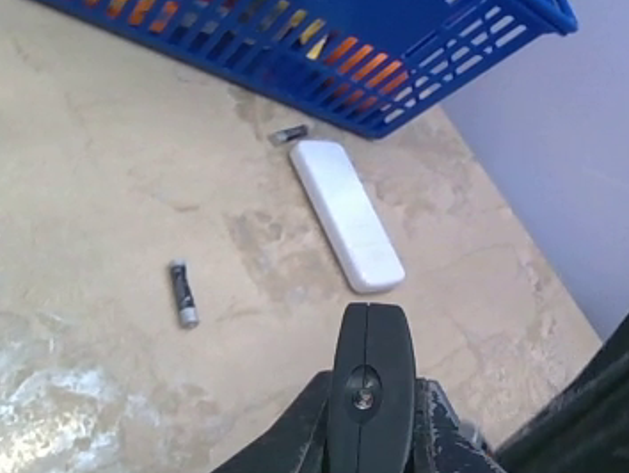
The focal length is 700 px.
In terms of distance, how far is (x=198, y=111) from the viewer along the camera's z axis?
530mm

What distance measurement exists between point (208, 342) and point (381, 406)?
33.3 centimetres

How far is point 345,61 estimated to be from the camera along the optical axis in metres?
0.558

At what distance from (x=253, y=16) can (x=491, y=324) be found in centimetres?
33.2

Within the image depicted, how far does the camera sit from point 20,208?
0.401 meters

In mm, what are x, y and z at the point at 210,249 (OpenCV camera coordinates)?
(-66, 9, 466)

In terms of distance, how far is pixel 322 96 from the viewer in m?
0.593

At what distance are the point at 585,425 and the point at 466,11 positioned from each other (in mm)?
395

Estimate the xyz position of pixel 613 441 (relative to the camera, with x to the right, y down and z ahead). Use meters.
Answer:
(0.085, 0.058, 0.184)

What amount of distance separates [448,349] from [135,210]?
272mm

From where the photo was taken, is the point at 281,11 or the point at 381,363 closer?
the point at 381,363

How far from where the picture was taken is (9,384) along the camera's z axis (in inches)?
13.63

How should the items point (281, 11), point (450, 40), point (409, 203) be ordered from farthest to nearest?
1. point (409, 203)
2. point (450, 40)
3. point (281, 11)

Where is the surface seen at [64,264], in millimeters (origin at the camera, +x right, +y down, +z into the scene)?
(-134, 16, 398)

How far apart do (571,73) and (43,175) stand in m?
0.541

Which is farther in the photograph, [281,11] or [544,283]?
[544,283]

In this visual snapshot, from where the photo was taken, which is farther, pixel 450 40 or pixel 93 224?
pixel 450 40

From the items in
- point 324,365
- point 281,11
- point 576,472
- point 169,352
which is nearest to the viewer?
point 576,472

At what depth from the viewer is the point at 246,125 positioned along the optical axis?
0.555m

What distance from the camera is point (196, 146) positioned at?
1.669 ft

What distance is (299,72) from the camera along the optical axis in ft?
1.853

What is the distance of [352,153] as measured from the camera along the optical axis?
2.058ft

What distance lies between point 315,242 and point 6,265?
0.220 m
